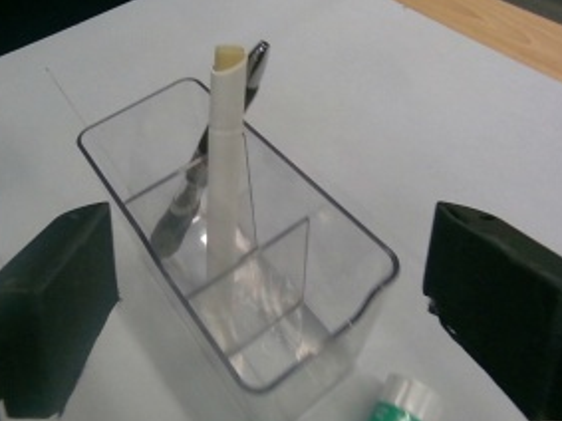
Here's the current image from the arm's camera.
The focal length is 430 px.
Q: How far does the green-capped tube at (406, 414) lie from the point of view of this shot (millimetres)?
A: 184 millimetres
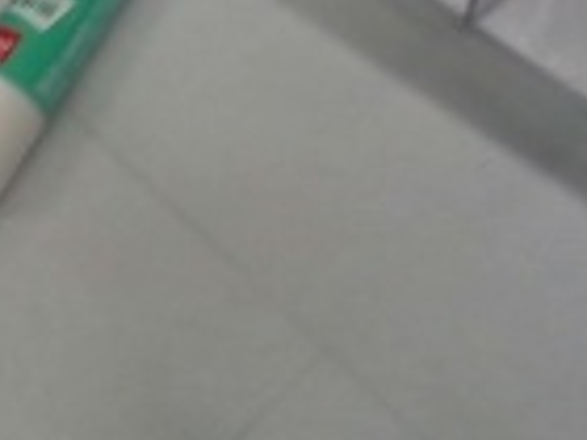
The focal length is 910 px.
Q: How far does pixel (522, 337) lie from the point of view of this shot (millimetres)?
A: 211 millimetres
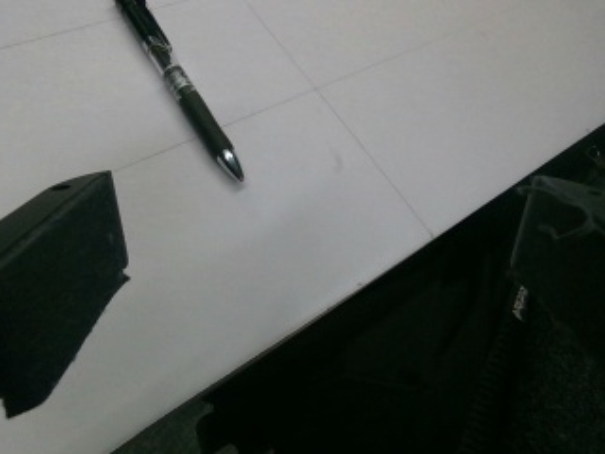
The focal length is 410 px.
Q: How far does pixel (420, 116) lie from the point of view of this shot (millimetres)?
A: 248 millimetres
